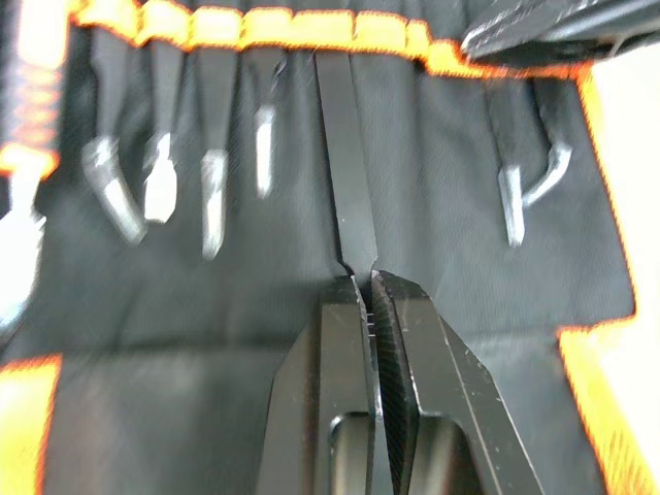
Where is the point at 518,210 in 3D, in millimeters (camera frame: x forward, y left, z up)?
(126, -59, 11)

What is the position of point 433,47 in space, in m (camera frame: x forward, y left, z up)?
(0.133, -0.034, 0.066)

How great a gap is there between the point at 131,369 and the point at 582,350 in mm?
124

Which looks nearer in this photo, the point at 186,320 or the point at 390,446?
the point at 390,446

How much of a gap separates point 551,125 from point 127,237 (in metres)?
0.14

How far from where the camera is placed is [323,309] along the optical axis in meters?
0.07

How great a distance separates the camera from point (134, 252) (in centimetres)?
10.1

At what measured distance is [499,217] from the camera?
0.12 metres

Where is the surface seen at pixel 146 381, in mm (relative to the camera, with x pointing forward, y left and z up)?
(97, 44, -32)

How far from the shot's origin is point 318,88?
12.1cm

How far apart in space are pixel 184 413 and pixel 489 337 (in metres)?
0.08

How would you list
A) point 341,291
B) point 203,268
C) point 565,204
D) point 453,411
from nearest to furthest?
1. point 453,411
2. point 341,291
3. point 203,268
4. point 565,204

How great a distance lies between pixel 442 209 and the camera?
0.395 ft

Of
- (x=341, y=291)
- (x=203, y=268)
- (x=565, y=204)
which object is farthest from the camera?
(x=565, y=204)

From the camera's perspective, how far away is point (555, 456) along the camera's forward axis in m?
0.11

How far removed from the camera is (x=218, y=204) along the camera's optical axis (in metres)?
0.11

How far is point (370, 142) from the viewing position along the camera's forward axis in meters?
0.12

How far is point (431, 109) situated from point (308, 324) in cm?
8.8

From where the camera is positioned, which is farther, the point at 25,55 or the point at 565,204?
the point at 565,204

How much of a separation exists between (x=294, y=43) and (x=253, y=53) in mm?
13

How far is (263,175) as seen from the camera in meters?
0.11

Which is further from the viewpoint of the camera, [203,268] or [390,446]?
[203,268]

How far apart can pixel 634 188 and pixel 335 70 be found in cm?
10.7
